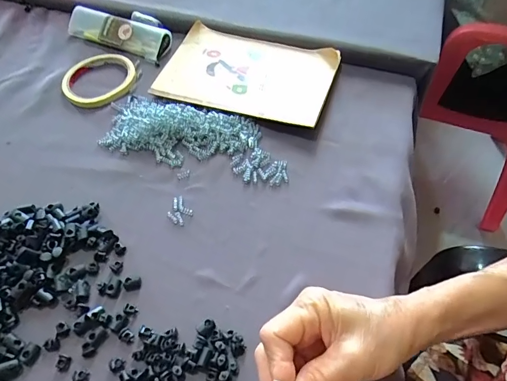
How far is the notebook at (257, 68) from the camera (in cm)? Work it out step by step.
Edge pixels: (169, 59), (329, 92)
Physical size ≈ 20.2 cm
Size in the image = √((329 - 169)² + (92 - 59)²) = 163 px
Focal length ≈ 390 px
Distance = focal length × physical size / size in the image = 390 × 20.2 / 163 = 48.3 cm
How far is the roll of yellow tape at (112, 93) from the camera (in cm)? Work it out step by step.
Edge pixels: (65, 97), (133, 63)
Physical size ≈ 9.7 cm
Size in the image = √((133 - 65)² + (97 - 63)²) = 76 px
Distance = focal length × physical size / size in the image = 390 × 9.7 / 76 = 49.8 cm
